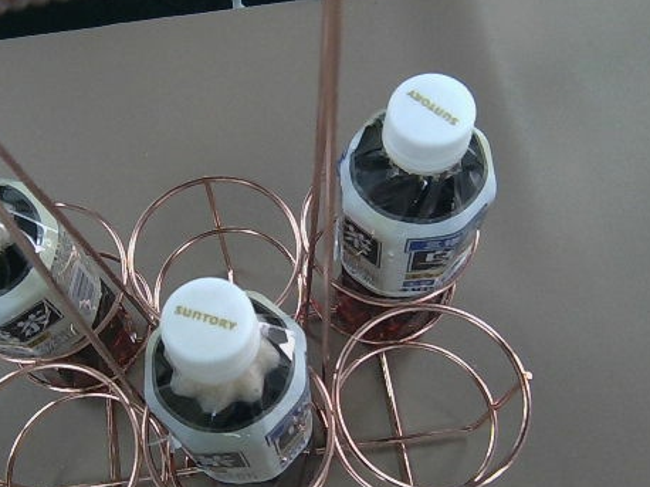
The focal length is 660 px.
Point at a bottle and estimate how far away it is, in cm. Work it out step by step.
Location: (417, 172)
Opposite edges: (343, 201), (487, 206)
Apparent size = sqrt((487 - 343)^2 + (206 - 201)^2) = 144 px
Real size ≈ 5.6 cm
Depth = focal length * real size / apparent size = 660 * 5.6 / 144 = 25.7 cm
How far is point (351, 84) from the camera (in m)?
0.501
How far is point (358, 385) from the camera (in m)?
0.416
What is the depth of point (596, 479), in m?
0.387
